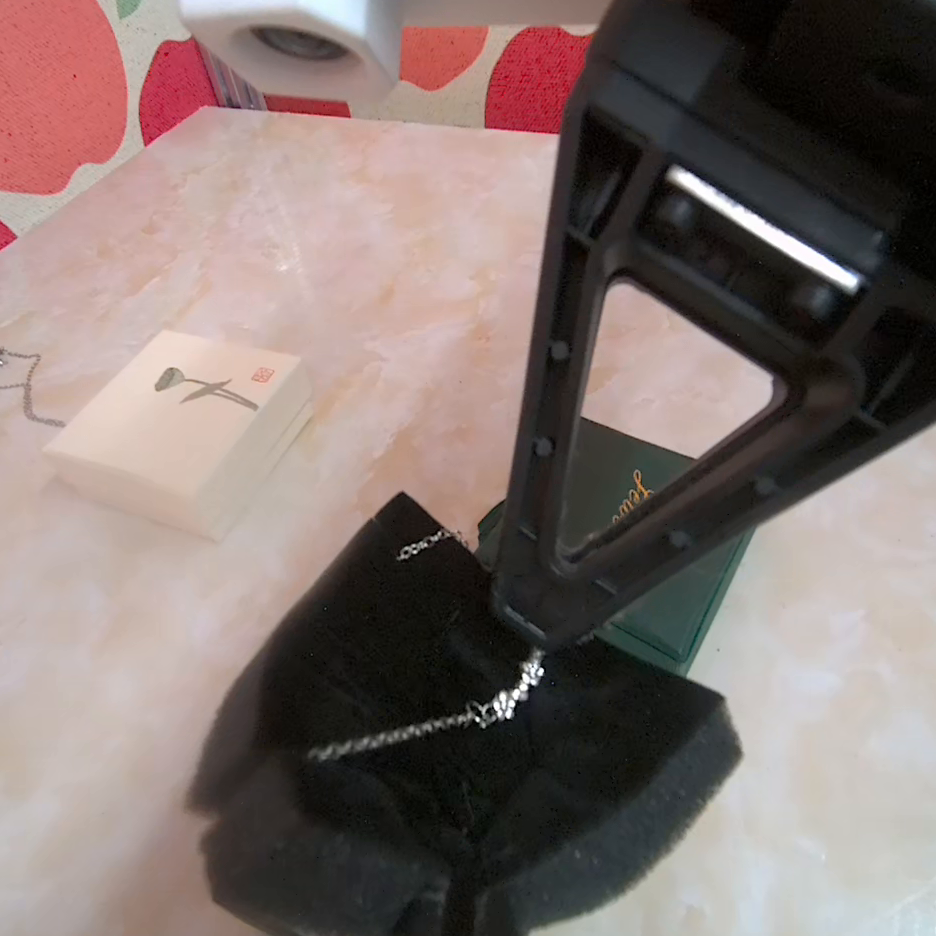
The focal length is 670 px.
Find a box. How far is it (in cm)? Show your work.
Location: (177, 442)
Endpoints: (124, 509), (238, 345)
Apparent size = sqrt((238 - 124)^2 + (509 - 345)^2) = 200 px
Real size ≈ 9.0 cm
Depth = focal length * real size / apparent size = 670 * 9.0 / 200 = 30.1 cm
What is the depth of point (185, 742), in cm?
24.7
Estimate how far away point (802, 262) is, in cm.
7.3
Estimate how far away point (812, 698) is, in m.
0.23
